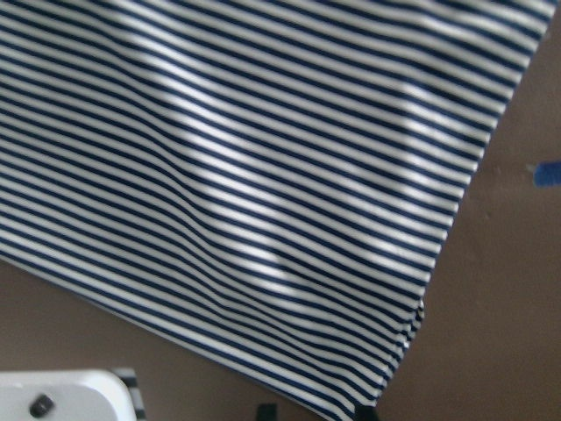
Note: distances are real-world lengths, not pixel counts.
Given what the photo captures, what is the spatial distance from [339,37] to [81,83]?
13.7 centimetres

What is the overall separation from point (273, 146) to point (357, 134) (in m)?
0.04

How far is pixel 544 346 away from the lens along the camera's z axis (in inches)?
8.11

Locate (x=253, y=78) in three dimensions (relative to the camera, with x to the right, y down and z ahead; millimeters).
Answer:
(-14, -65, 200)

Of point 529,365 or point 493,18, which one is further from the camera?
point 529,365

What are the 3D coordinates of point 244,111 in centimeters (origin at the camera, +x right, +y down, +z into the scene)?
(-1.9, -4.9, 20.4)

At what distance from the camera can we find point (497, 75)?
0.614 ft

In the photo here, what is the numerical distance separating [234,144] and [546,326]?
0.602 ft

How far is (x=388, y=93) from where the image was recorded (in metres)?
0.19

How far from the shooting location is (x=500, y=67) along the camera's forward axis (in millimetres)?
186

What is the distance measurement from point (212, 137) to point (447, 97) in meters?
0.12

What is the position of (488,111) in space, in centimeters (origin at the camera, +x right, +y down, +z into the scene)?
(9.7, -4.6, 19.0)

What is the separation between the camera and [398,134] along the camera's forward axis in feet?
0.64

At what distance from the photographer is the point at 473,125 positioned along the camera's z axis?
192mm

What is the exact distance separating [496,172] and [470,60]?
54 mm

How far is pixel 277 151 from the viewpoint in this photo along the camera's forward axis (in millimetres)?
205

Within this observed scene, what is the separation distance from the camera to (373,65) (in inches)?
7.53

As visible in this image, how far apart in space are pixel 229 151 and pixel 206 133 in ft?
0.05

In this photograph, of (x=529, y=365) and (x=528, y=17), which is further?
(x=529, y=365)

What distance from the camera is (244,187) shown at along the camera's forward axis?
0.21 meters
